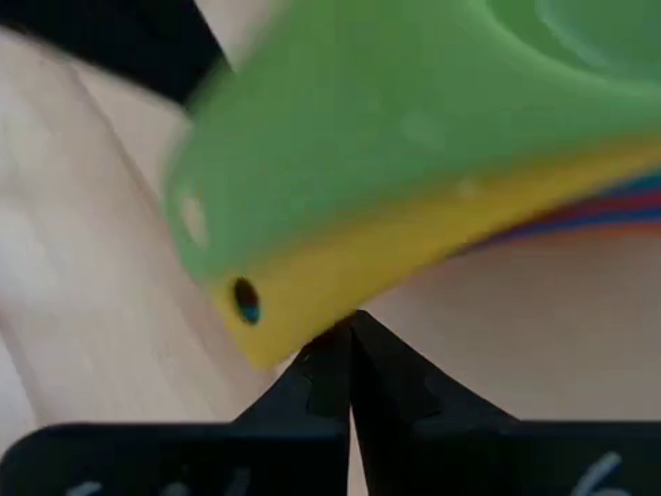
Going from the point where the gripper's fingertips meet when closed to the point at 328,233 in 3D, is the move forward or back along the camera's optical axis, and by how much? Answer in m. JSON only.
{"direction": "back", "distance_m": 0.032}

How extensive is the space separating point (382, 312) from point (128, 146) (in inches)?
5.15

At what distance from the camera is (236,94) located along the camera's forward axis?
0.258 ft

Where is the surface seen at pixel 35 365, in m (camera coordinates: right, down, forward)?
(-0.151, 0.060, 0.220)

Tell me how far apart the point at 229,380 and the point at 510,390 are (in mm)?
96

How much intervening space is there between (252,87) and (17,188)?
0.215m

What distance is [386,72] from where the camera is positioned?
65 mm

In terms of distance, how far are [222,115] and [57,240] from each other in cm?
17.4

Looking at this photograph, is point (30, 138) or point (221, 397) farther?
point (30, 138)

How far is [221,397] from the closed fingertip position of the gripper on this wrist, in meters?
0.081

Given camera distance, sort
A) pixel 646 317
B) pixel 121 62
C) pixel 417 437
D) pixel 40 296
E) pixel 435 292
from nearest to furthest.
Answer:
1. pixel 417 437
2. pixel 121 62
3. pixel 646 317
4. pixel 435 292
5. pixel 40 296

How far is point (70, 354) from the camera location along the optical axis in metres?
0.206

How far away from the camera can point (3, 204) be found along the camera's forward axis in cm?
23.4

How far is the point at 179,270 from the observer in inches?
6.86

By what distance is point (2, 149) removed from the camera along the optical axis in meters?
0.235

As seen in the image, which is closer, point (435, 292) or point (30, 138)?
point (435, 292)

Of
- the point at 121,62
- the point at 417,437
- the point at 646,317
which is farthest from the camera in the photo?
the point at 646,317

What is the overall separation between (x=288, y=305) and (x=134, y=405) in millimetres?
134

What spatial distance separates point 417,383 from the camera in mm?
69

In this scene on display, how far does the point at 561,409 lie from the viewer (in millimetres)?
116

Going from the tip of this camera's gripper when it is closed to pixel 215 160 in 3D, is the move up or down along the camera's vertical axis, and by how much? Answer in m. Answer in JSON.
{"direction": "up", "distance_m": 0.036}

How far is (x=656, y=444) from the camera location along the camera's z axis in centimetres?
3.7

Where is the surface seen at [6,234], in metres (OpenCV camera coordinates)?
(-0.176, -0.007, 0.233)

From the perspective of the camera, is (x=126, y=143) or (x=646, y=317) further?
(x=126, y=143)

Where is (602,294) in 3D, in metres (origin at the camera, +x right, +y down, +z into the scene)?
(0.066, 0.011, 0.112)

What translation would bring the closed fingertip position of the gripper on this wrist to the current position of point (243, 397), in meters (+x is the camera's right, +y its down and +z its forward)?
(-0.036, 0.035, 0.051)

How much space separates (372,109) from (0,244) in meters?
0.253
